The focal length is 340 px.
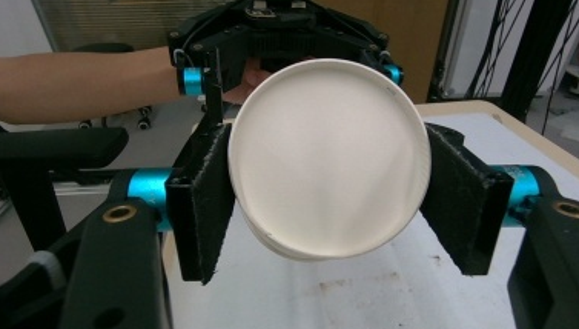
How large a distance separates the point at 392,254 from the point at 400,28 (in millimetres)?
1717

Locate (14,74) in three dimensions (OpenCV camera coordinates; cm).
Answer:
(-28.4, -9.3, 35.0)

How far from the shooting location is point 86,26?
6.734 ft

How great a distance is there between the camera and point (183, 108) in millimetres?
2121

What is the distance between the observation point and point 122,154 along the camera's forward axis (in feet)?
5.46

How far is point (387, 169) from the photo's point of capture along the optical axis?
94 millimetres

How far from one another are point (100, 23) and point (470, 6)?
217.3 centimetres

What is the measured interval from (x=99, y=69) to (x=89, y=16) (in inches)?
83.06

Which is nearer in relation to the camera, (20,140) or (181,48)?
(181,48)

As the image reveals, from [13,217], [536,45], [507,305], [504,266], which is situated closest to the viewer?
[507,305]

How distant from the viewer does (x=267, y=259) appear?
1.083 feet

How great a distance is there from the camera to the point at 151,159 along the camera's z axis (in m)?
1.62

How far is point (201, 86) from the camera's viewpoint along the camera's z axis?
0.18m

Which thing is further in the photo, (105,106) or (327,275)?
(105,106)

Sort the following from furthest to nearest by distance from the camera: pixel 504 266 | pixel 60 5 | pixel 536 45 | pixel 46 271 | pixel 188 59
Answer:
pixel 60 5, pixel 536 45, pixel 504 266, pixel 188 59, pixel 46 271

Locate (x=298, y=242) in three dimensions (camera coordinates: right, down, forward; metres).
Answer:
(0.003, 0.021, 0.091)

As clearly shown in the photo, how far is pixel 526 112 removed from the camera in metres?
1.28

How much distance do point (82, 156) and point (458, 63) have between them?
2.06 m

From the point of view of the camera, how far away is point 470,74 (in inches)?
78.37

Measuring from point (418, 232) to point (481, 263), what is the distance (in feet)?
0.96

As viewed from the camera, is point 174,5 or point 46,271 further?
point 174,5

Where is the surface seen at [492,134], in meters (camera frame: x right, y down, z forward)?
(0.323, -0.048, 0.522)

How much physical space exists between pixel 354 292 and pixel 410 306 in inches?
1.92
